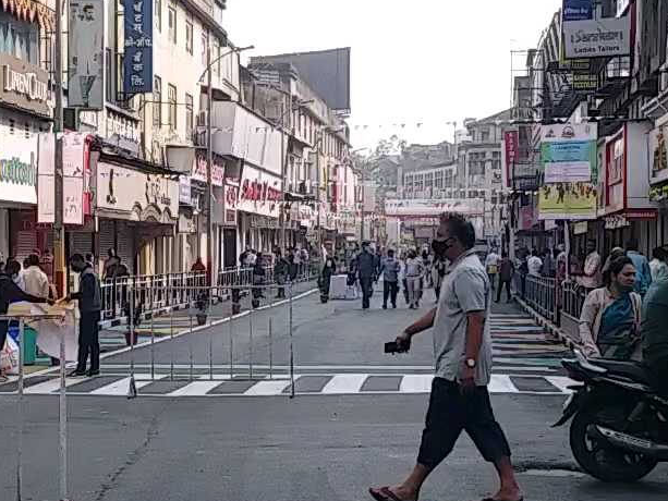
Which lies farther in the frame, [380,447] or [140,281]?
[140,281]

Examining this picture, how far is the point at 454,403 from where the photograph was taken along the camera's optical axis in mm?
10494

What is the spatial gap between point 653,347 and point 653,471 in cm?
153

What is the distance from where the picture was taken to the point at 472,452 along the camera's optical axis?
13.7 m

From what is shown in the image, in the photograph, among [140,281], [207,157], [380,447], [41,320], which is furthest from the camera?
[207,157]

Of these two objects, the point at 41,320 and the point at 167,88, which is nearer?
the point at 41,320

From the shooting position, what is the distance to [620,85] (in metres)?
46.7

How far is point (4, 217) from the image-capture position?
40.9m

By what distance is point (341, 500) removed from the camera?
1112cm

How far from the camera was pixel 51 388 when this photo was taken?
2048 centimetres

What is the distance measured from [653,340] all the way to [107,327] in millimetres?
22929

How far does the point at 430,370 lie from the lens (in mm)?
24524

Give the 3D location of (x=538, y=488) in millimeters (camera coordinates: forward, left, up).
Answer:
(11711, -1564, -1827)

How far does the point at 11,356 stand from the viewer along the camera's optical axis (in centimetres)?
2535

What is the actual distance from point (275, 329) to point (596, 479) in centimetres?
2098

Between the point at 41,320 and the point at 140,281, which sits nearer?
the point at 41,320

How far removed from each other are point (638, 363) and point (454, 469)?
6.19 feet

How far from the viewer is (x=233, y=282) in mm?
34608

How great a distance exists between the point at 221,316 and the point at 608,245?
2808 cm

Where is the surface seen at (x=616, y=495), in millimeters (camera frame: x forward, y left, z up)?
(11409, -2095, -1824)

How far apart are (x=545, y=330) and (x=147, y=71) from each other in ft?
65.7

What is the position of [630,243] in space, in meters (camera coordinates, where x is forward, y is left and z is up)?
(49.91, -9.58, 0.21)

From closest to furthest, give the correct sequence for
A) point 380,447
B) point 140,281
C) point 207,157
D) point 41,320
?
point 41,320
point 380,447
point 140,281
point 207,157
